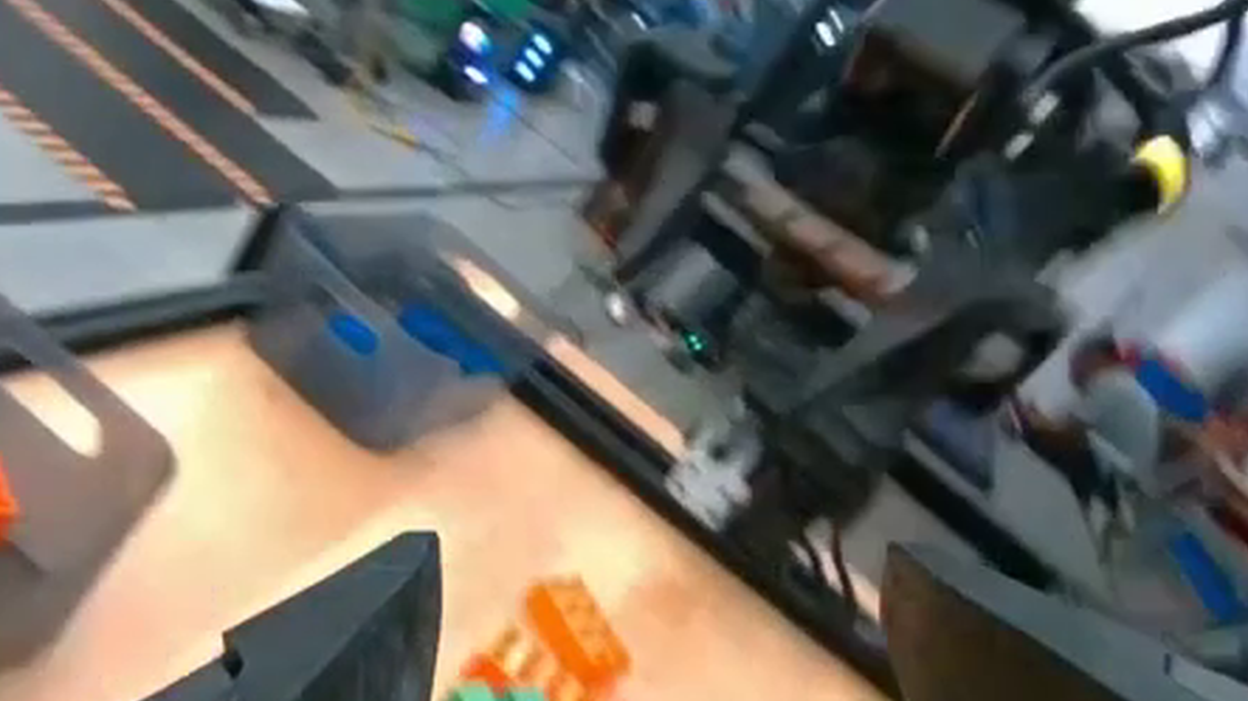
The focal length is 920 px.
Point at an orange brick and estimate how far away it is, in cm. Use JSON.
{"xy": [562, 609], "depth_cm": 50.8}
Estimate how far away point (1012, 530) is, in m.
1.100
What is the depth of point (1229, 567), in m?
4.278
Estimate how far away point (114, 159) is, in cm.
241.3
